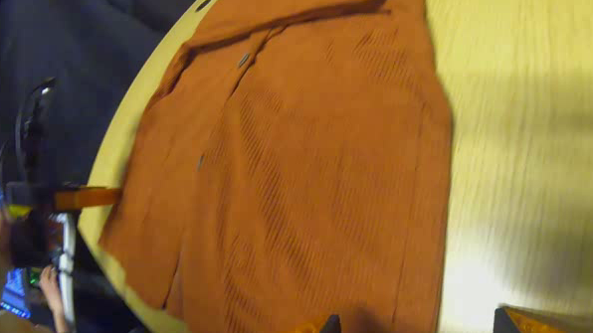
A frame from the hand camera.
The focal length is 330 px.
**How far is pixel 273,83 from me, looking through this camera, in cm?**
26.9 centimeters.

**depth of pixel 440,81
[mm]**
182 millimeters.

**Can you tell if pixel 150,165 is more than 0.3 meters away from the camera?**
Yes.

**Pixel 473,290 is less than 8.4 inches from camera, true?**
Yes.

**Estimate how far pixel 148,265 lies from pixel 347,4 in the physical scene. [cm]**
34.7 centimeters.

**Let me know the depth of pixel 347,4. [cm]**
25.1 centimeters.

